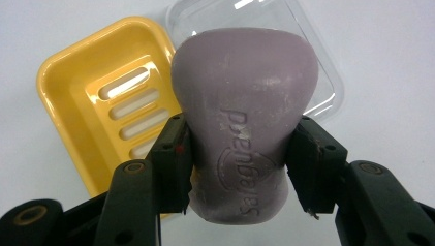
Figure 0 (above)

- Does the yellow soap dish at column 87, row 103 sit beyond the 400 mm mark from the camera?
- no
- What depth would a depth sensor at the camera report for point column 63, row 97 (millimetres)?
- It's about 155 mm away.
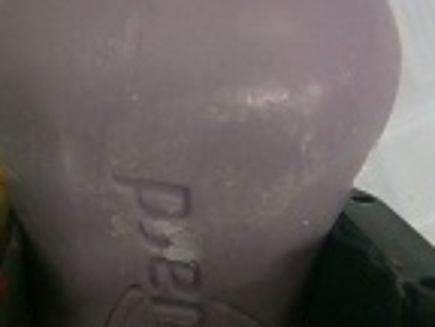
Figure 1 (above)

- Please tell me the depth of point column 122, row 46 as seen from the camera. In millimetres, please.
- 66 mm or so.
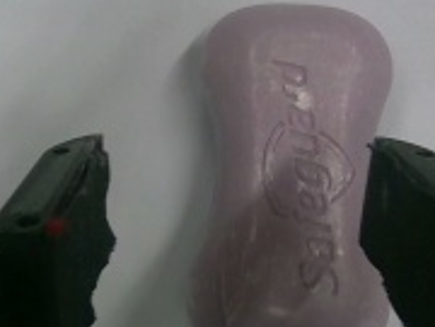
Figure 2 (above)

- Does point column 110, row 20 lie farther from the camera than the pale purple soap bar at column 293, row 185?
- yes
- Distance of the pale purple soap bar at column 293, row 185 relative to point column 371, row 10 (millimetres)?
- Looks like 74 mm.
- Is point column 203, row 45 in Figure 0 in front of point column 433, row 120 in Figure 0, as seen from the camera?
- yes
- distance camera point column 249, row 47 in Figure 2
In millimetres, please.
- That's 133 mm.
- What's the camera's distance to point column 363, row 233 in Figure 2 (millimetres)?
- The camera is 124 mm from point column 363, row 233 in Figure 2.
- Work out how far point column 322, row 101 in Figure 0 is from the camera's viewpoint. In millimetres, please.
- Roughly 179 mm.
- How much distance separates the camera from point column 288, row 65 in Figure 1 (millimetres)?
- About 69 mm.
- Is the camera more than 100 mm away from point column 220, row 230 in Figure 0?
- yes
